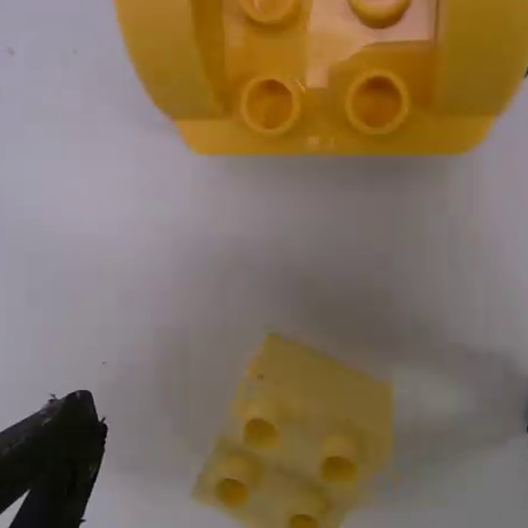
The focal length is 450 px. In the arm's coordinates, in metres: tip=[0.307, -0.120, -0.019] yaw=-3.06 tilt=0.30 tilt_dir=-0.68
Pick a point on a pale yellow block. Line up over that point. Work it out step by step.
Pale yellow block: pixel (304, 437)
Where the gripper would land: (312, 419)
Offset right in the picture ≈ 0.000 m
Offset up in the picture ≈ 0.000 m
Picture right, in the arm's axes = (cos(yaw), sin(yaw)) = (cos(-3.06), sin(-3.06)) = (-0.997, -0.082)
Picture up, in the arm's axes = (-sin(yaw), cos(yaw)) = (0.082, -0.997)
Move = offset right · picture right + offset up · picture up = 0.000 · (-0.997, -0.082) + 0.000 · (0.082, -0.997) = (0.000, 0.000) m
Goal = tip + move = (0.307, -0.120) + (0.000, 0.000) = (0.307, -0.120) m
Distance to move = √(0.000² + 0.000²) = 0.000 m
Lined up already (within 0.02 m)? 0.000 < 0.02, so yes
